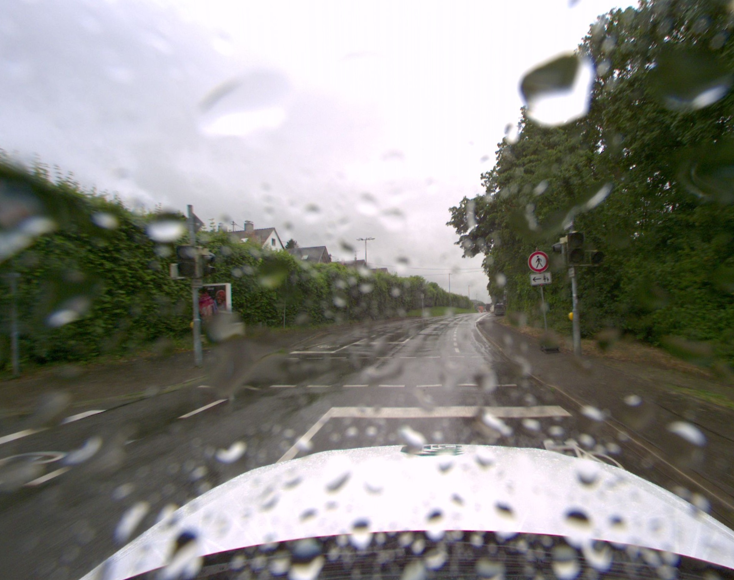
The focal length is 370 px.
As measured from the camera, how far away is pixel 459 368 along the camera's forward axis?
864 centimetres

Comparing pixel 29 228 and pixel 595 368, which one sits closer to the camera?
pixel 595 368

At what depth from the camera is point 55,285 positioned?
9.47 meters

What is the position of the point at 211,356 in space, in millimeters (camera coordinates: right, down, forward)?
(-4439, 1951, 11892)

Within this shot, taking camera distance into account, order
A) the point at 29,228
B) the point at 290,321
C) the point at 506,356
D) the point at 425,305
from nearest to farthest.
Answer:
the point at 29,228, the point at 506,356, the point at 290,321, the point at 425,305

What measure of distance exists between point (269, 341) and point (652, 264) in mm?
13582

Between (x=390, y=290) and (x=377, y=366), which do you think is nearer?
(x=377, y=366)

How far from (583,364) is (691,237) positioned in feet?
14.3

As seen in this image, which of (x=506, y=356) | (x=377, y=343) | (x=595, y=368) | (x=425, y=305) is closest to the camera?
(x=595, y=368)

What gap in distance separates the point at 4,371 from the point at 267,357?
533 cm

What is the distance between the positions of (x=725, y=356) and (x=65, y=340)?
46.5 feet

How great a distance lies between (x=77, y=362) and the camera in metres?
10.00

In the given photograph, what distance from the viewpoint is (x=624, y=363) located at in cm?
732

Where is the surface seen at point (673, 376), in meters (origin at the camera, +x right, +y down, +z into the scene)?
(5.67, 1.58, 6.05)

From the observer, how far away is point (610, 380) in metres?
5.91

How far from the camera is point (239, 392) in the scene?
55.2 ft

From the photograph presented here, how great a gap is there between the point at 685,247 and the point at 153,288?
562 inches

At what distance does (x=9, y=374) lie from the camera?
881cm

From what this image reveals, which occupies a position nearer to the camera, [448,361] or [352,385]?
[352,385]

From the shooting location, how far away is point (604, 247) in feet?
32.7

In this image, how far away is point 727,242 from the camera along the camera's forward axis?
23.4 ft

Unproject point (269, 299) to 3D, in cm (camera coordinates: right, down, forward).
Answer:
(-461, 48, 1959)

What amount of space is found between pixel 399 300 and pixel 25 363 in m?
37.5
